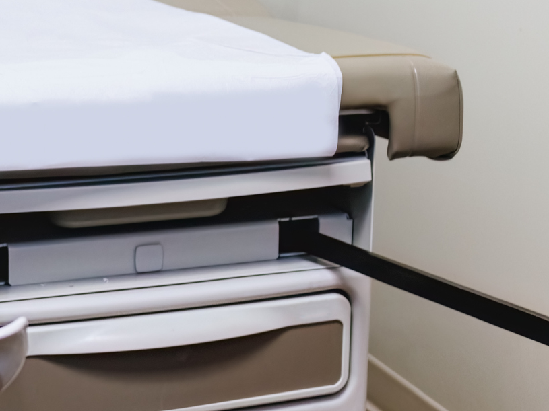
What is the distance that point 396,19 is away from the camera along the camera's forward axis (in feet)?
5.82

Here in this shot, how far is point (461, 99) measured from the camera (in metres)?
1.08

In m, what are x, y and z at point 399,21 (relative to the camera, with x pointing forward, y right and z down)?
(1.77, 0.20, -0.29)

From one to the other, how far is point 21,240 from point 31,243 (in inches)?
0.5

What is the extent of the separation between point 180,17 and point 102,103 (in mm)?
415

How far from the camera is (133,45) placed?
3.70 feet

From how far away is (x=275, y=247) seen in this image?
1.11 meters

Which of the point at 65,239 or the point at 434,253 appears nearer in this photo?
the point at 65,239

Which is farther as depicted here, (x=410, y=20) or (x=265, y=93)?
(x=410, y=20)

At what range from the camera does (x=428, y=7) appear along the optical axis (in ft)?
5.55

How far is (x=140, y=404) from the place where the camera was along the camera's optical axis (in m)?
1.04

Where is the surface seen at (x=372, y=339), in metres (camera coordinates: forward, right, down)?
(1.94, 0.16, 0.22)

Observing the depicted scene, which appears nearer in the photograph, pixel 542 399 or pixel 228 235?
pixel 228 235

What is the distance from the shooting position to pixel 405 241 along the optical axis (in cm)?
183

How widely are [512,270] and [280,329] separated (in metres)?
0.59

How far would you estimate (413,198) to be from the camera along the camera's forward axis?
180 centimetres

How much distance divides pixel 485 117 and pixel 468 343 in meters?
0.33

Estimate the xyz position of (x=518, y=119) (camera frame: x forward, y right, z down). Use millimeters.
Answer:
(1541, 326, -118)

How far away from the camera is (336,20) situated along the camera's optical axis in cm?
193

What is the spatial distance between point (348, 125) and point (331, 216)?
0.11 meters

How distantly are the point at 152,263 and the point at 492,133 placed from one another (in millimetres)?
704
